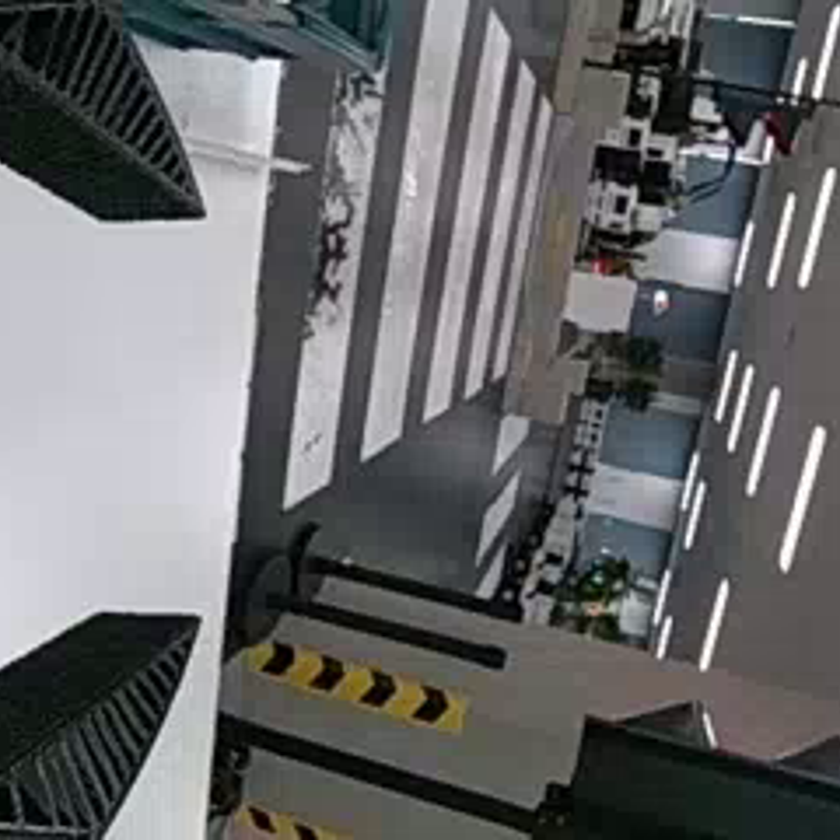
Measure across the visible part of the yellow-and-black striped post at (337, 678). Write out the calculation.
Real size ≈ 78.0 cm
Edge pixels: (251, 652), (462, 717)
Size in the image = √((462 - 251)² + (717 - 652)²) = 221 px
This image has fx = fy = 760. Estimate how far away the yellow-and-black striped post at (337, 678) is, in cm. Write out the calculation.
Depth = focal length · real size / size in the image = 760 · 78.0 / 221 = 268.2 cm
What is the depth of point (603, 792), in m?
1.725
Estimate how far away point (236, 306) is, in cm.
69.6
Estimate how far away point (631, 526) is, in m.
13.707
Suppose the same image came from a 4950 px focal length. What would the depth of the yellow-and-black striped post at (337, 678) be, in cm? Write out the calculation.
Depth = focal length · real size / size in the image = 4950 · 78.0 / 221 = 1747.1 cm
